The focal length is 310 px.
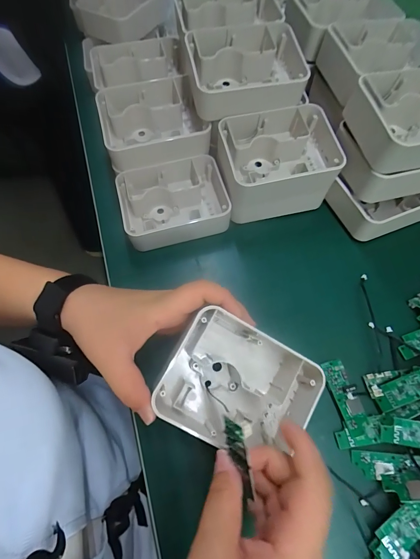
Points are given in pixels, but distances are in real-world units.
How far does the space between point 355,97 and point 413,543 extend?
40.8 centimetres

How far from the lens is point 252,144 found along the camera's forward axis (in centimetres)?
35.4

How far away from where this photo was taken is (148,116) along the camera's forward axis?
1.249ft

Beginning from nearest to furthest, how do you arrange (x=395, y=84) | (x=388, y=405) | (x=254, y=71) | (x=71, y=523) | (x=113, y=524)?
(x=71, y=523) < (x=113, y=524) < (x=388, y=405) < (x=395, y=84) < (x=254, y=71)

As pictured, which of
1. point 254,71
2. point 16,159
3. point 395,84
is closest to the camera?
point 395,84

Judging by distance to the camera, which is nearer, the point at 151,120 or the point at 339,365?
the point at 339,365

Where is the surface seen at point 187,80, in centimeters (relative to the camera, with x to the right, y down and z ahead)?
(-2.8, -25.3, 39.1)

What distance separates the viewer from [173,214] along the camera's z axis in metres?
0.40

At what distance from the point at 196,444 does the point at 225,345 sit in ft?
0.31

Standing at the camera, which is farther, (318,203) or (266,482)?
(318,203)

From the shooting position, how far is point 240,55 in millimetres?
344

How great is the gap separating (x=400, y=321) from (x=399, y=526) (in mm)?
185

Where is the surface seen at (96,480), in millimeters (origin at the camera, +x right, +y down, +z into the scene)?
(-97, 173, 266)

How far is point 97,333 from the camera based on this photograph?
0.24 meters

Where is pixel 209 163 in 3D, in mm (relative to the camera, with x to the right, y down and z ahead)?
(0, -150, 397)

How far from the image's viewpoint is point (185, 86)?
1.303 ft

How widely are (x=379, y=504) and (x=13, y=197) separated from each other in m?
1.52

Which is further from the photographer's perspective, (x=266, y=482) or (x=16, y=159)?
(x=16, y=159)

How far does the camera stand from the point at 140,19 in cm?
47.5

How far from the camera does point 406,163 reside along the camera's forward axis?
30.8cm

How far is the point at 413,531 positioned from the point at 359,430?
0.254ft

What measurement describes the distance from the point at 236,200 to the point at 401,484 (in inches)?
12.39

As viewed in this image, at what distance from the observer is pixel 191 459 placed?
0.28 metres
